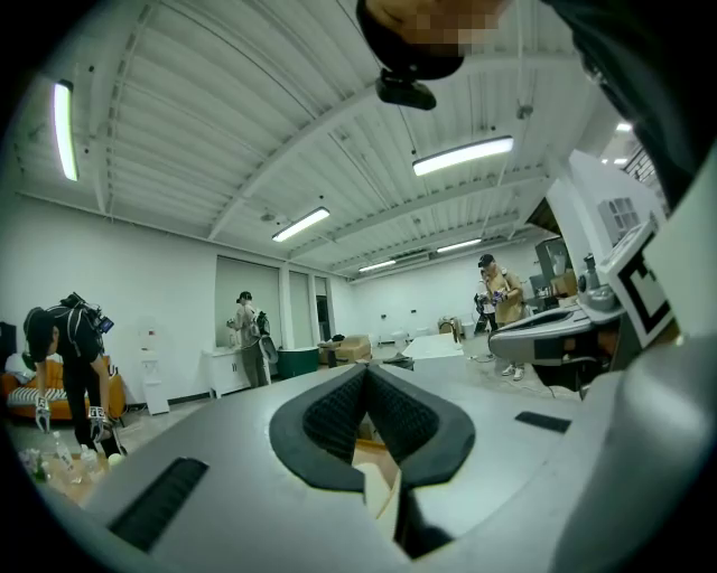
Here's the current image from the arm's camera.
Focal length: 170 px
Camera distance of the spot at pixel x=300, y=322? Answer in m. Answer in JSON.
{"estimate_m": 4.19}
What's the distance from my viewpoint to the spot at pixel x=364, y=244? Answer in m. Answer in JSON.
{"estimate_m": 4.10}
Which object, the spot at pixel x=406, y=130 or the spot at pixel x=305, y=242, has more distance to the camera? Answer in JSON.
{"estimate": "spot at pixel x=305, y=242"}
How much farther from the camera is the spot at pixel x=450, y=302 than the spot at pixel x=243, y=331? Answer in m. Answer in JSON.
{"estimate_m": 2.55}
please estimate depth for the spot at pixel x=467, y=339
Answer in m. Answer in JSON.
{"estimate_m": 4.16}
